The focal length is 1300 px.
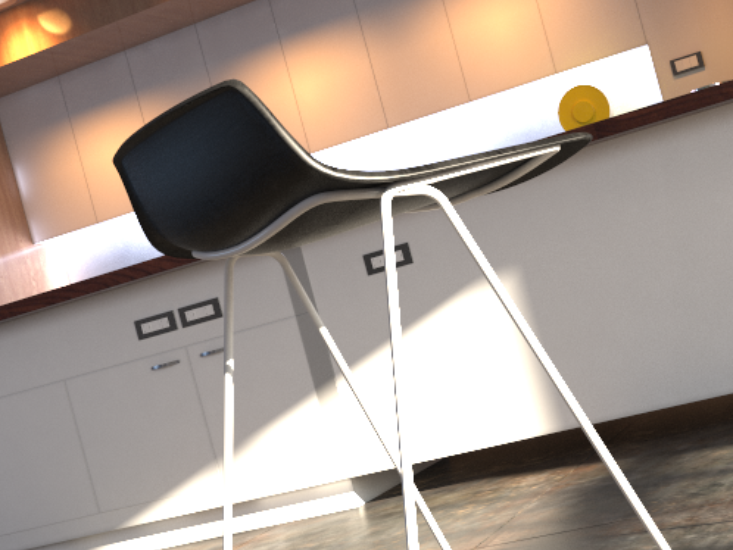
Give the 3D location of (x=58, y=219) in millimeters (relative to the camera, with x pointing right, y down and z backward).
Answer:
(-1814, -326, -7930)

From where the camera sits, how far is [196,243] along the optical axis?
134 cm

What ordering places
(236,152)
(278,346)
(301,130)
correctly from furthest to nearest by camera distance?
(301,130) > (278,346) > (236,152)

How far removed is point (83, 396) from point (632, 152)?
2.12 meters

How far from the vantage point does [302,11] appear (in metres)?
7.13

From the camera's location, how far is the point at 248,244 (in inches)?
50.3

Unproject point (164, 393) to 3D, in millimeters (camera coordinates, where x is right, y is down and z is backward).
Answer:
(-680, 402, -4501)

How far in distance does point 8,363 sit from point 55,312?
284 mm

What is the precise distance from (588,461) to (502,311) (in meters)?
0.52

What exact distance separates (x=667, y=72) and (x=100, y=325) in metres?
3.16

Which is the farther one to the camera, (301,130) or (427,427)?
(301,130)

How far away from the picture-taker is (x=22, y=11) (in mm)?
7233

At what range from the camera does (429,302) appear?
406 cm

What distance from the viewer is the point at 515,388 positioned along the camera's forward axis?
3958 millimetres

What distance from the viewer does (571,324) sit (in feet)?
12.7

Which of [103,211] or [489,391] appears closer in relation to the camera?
[489,391]

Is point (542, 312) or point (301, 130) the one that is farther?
point (301, 130)

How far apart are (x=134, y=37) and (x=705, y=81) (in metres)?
3.18

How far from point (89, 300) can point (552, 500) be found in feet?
6.38

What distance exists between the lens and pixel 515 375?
3.95 metres

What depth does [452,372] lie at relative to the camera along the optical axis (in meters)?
4.04

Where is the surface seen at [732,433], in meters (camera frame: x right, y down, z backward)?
(1.05, 0.45, -3.65)

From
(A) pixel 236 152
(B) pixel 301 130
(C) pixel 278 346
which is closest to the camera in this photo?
(A) pixel 236 152
